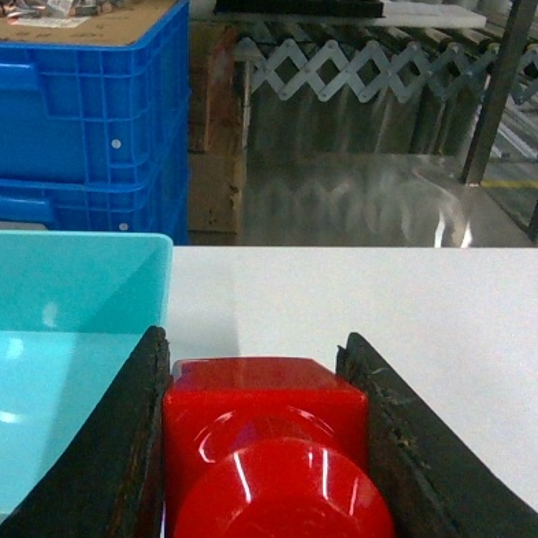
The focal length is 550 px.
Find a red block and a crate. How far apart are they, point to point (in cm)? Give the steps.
Red block: pixel (266, 434), depth ≈ 7.5 cm
Crate: pixel (81, 114), depth ≈ 59.7 cm
Gap across the image ≈ 20.4 cm
Depth gap = 59.7 − 7.5 = 52.2 cm
Straight-line distance = √(gap across the image² + depth gap²) = √(20.4² + 52.2²) = 56.0 cm
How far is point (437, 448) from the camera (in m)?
0.07
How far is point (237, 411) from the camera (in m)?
0.08
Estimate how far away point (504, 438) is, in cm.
41.5
